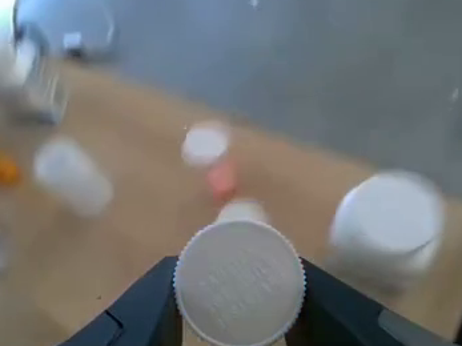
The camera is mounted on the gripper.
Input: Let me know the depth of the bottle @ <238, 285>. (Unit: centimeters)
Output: 8.6 centimeters.
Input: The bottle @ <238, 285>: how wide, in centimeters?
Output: 2.6 centimeters.
